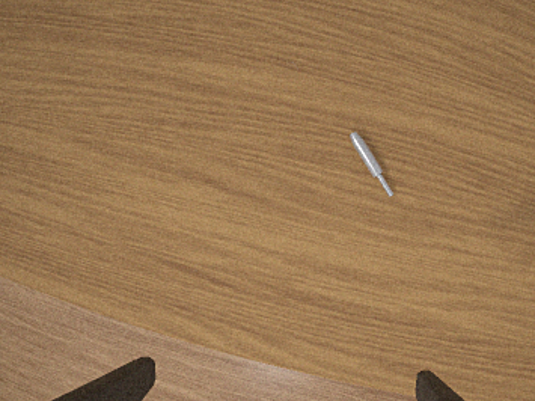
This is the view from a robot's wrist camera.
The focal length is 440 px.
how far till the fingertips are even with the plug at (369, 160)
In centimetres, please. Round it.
18 cm
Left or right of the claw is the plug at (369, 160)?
Right
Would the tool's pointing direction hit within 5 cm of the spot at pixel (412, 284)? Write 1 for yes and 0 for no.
0
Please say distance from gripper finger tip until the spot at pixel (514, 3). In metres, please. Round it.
0.33 m
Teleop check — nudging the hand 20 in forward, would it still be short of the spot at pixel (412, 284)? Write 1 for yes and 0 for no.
0
